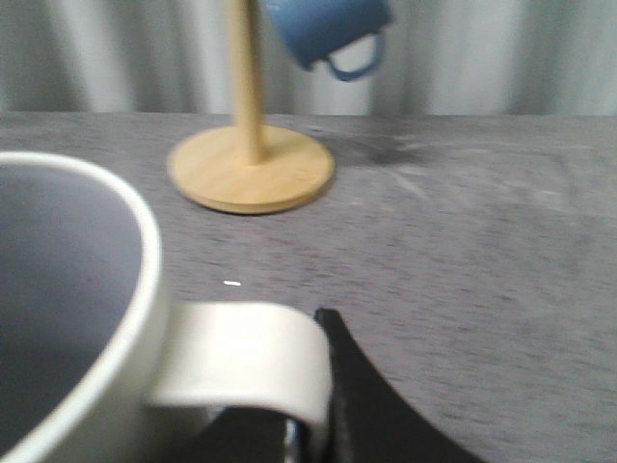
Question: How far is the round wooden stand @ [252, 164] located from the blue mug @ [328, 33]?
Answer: Around 12.1 cm

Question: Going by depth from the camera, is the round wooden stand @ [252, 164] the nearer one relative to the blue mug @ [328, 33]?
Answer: No

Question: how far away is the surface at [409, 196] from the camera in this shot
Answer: Around 36.4 cm

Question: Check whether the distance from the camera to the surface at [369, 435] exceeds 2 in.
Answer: Yes

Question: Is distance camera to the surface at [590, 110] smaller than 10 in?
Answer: No

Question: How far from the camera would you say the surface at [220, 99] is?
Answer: Around 49.9 cm

